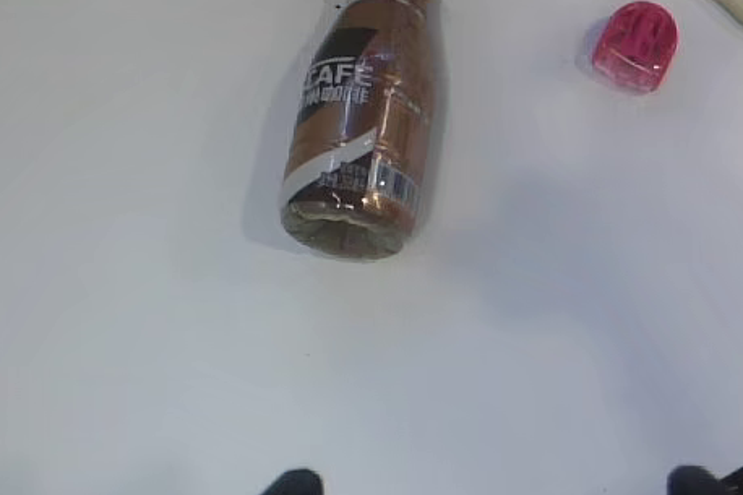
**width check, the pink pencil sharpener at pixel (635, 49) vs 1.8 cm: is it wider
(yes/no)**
Yes

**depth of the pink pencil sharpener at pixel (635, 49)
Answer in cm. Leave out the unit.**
39.2

